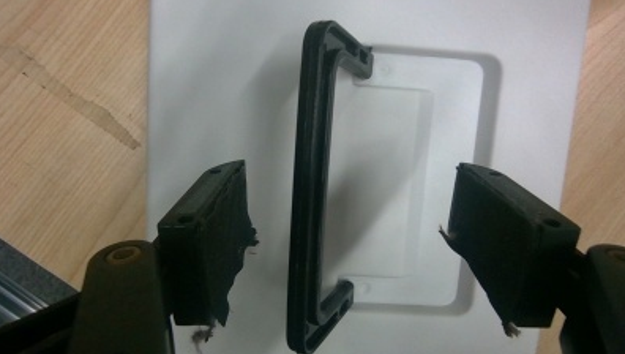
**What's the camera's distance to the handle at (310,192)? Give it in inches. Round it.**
4 in.

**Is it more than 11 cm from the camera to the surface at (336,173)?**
Yes.

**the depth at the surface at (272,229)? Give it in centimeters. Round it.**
15 cm.

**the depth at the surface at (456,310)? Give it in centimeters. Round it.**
15 cm.

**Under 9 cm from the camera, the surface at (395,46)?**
No.

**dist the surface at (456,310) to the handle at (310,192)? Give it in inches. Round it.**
4 in.

